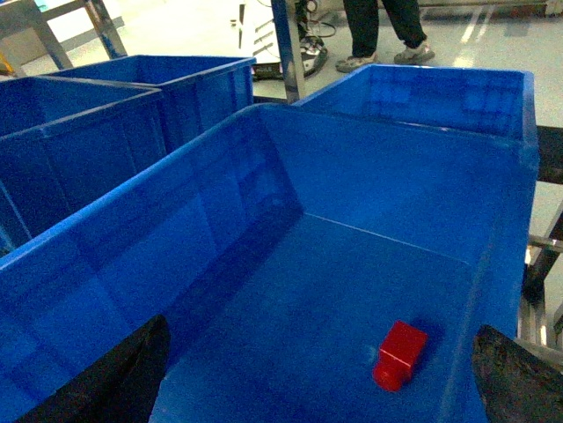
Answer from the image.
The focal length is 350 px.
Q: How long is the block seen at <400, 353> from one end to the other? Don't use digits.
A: Sixty-one millimetres.
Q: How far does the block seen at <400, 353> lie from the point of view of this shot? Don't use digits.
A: Three hundred one millimetres.
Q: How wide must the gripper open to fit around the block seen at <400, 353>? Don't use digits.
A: Thirty-two millimetres.
